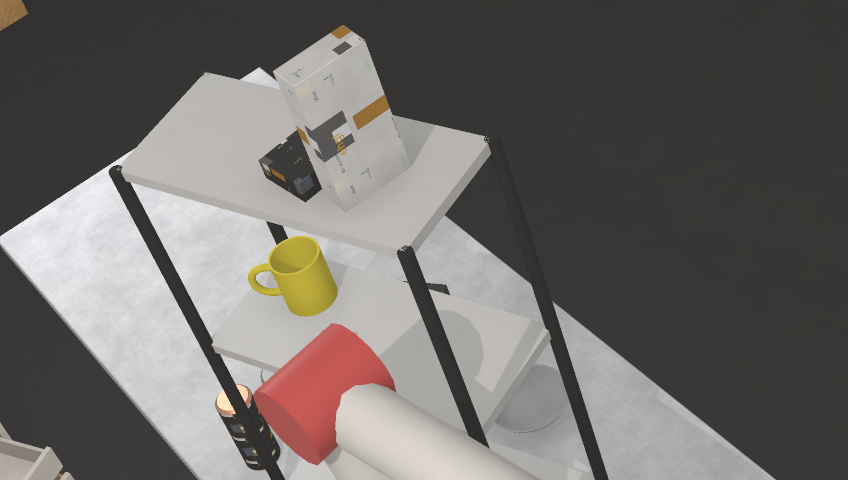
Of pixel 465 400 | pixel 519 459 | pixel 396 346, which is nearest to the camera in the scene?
pixel 465 400

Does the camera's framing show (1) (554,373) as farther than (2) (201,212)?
No

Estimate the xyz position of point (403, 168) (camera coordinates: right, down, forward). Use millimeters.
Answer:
(-22, -77, 1902)

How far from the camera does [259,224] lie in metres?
2.88

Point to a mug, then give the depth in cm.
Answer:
(298, 276), 218.2 cm

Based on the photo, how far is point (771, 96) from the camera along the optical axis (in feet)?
13.65

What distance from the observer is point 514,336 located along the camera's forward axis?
6.939 feet

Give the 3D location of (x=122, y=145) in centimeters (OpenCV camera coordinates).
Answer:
(-79.6, -25.0, 469.5)

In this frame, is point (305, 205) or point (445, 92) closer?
point (305, 205)

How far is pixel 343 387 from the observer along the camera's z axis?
187.2 centimetres

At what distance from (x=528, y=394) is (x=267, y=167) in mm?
686

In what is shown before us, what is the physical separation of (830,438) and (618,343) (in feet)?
1.70

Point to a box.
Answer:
[343, 117]

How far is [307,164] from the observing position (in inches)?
75.29

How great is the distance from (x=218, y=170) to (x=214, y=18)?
307.6 cm

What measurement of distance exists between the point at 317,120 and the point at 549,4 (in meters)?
2.91

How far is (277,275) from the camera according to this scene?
2.19 metres

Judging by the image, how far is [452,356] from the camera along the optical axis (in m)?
1.92

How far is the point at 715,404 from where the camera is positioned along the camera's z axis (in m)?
3.57
